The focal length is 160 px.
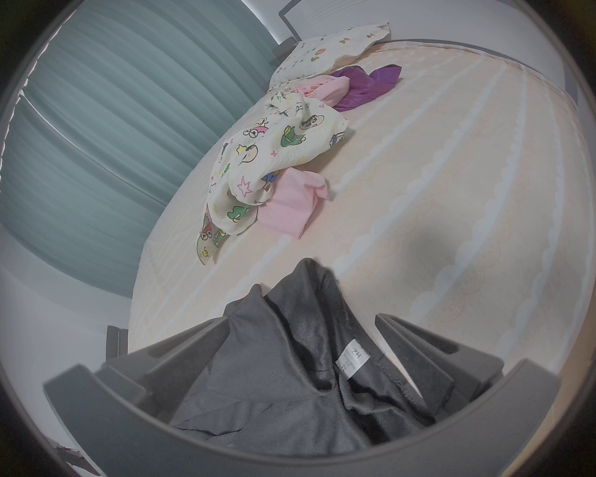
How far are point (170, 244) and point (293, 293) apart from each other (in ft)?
1.900

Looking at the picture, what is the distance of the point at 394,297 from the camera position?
4.64 inches

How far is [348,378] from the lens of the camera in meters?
0.100

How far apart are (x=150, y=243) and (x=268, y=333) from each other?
3.833ft

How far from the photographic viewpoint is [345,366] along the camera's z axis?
10.6cm

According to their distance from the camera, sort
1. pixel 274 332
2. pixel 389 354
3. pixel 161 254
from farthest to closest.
pixel 161 254 > pixel 274 332 > pixel 389 354

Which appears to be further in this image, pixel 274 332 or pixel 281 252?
pixel 281 252

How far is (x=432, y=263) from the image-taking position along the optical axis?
0.361 ft

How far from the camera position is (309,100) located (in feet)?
0.753

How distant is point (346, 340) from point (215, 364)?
18.3cm

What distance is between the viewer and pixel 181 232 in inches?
18.58

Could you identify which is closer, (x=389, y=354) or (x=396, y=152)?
(x=389, y=354)

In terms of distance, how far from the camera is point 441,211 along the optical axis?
0.392 feet

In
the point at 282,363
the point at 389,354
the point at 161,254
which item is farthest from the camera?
the point at 161,254

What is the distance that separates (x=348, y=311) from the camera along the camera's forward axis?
129 millimetres

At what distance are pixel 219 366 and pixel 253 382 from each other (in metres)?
0.077

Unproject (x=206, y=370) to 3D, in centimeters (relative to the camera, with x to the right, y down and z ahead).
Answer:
(-13.0, 18.8, 17.0)

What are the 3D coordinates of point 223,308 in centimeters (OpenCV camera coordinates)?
(-11.2, 10.4, 21.6)

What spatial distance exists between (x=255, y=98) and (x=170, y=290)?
1.509 m

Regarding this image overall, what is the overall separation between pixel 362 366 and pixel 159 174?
66.86 inches

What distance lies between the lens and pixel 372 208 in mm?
161

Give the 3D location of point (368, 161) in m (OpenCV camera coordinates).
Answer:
(0.093, -0.102, 0.188)
